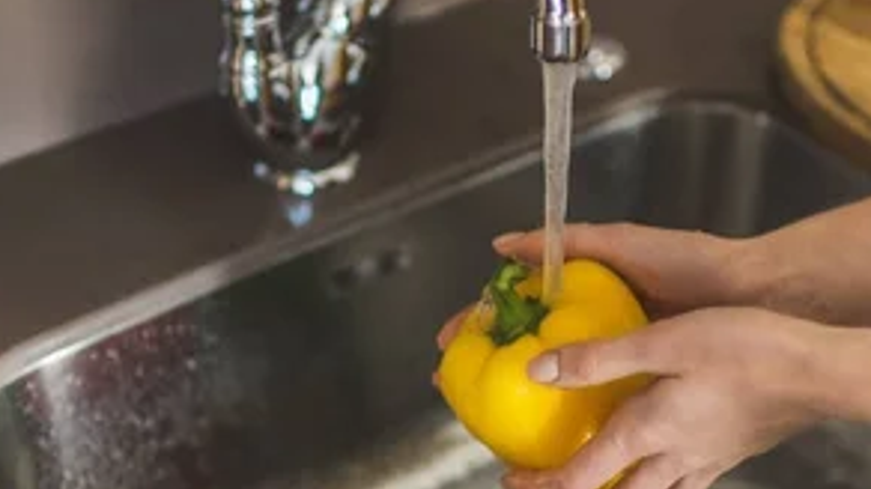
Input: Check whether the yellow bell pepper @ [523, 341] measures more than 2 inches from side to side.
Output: Yes
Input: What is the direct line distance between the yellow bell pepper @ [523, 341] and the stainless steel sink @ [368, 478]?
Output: 11.3 inches
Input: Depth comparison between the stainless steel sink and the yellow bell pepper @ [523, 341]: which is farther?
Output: The stainless steel sink
